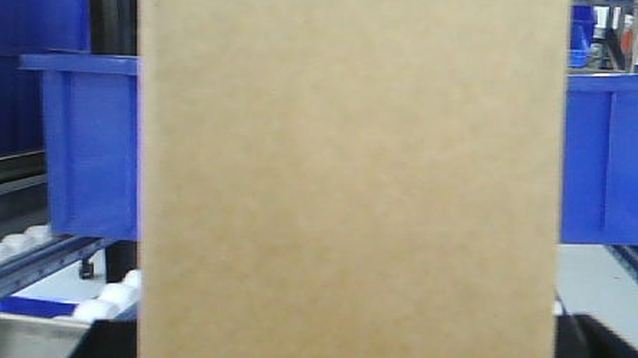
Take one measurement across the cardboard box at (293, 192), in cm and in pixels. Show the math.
Actual span ≈ 4.6 cm
Edge pixels: (143, 192), (559, 192)
Span in the image = 559 - 143 = 416 px
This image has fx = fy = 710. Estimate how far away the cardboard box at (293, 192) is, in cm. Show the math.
Distance from the camera = focal length * actual span / span in the image = 710 * 4.6 / 416 = 7.9 cm
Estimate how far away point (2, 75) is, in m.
0.949
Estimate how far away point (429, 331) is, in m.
0.080
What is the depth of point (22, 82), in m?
0.992
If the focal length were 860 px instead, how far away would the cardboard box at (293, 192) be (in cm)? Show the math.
Distance from the camera = focal length * actual span / span in the image = 860 * 4.6 / 416 = 9.5 cm
